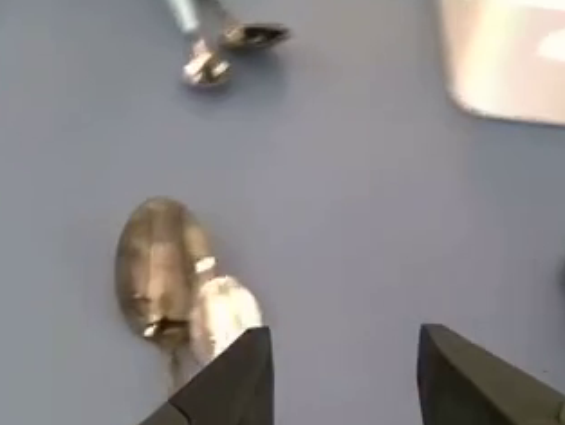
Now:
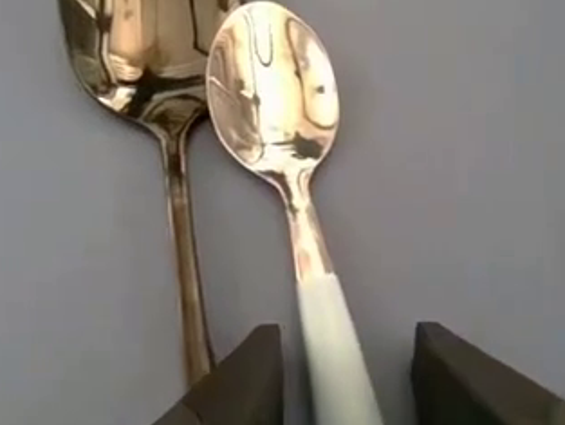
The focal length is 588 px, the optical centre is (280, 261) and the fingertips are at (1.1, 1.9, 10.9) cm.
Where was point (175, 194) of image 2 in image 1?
[169, 391]
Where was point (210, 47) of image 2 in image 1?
[195, 301]
